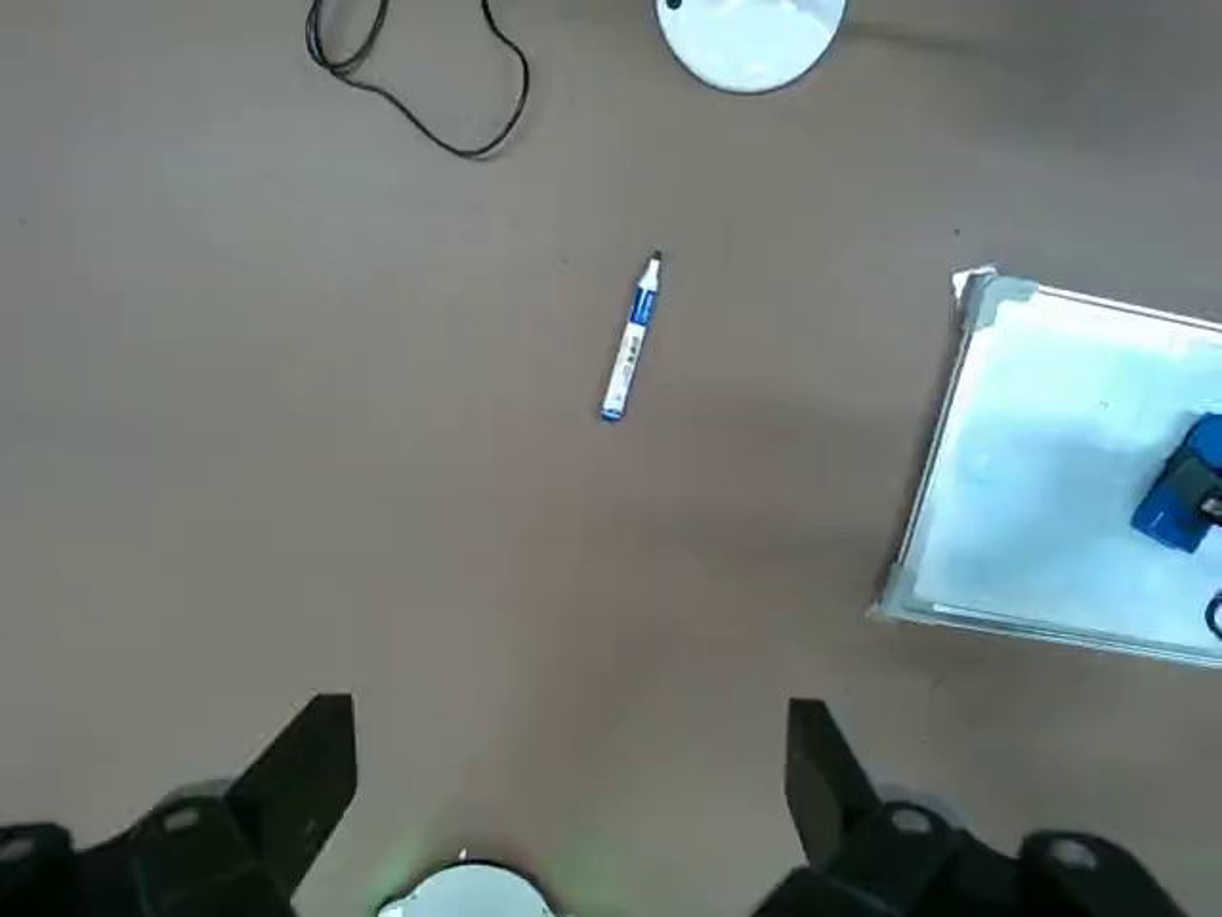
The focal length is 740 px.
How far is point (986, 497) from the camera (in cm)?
62.4
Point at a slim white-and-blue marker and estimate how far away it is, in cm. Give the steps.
Pixel: (646, 287)
Edge pixels: (609, 421), (658, 252)
Apparent span = sqrt((658 - 609)^2 + (421 - 252)^2) = 176 px
Real span ≈ 13.7 cm
Distance from the camera = focal length * real span / apparent span = 740 * 13.7 / 176 = 57.6 cm
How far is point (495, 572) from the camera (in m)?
0.63
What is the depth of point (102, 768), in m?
0.66
